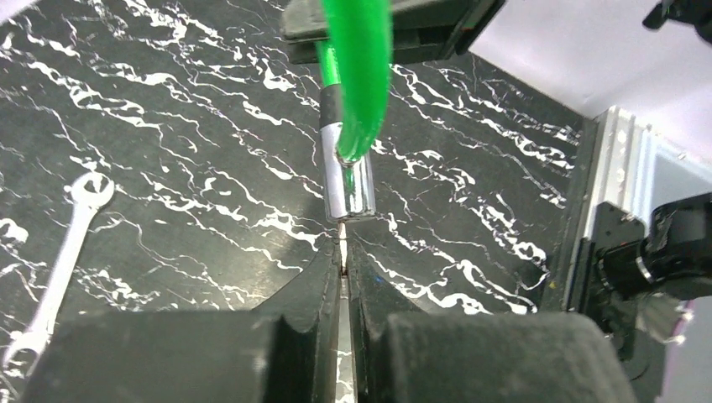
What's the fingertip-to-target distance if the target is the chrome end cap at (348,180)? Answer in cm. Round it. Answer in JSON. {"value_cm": 3}
